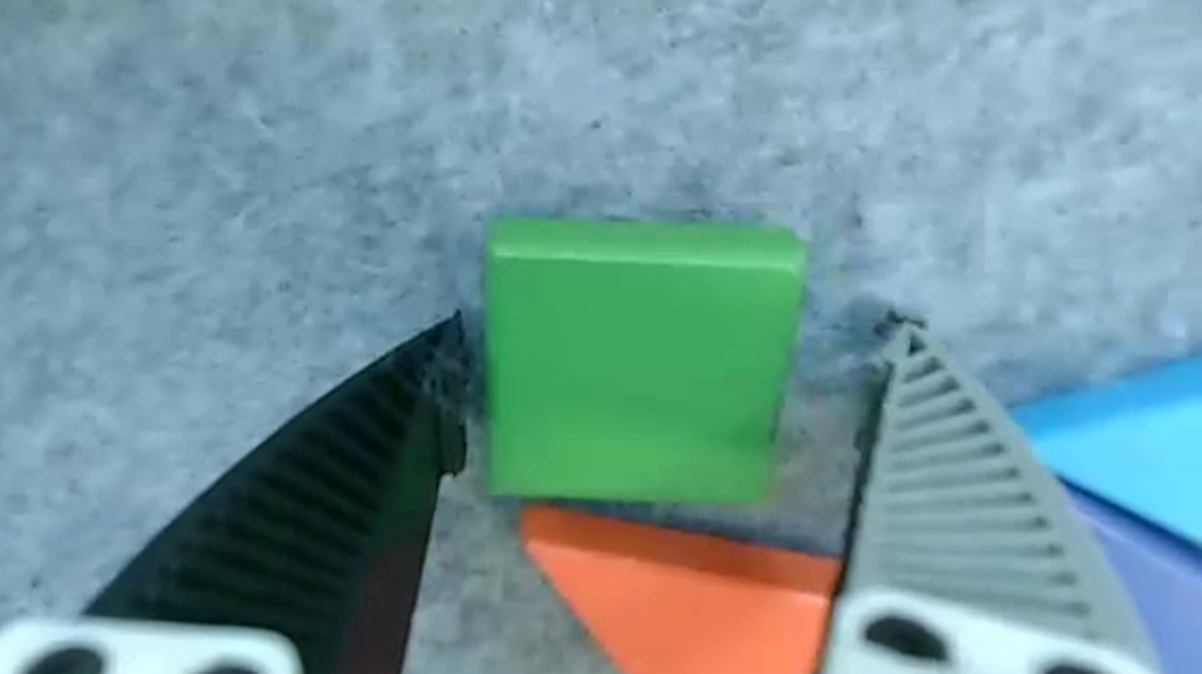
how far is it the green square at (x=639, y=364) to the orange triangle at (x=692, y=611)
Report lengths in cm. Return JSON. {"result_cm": 3.7}
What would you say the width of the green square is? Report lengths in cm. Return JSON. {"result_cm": 3.4}
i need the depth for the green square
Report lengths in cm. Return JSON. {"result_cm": 10.8}
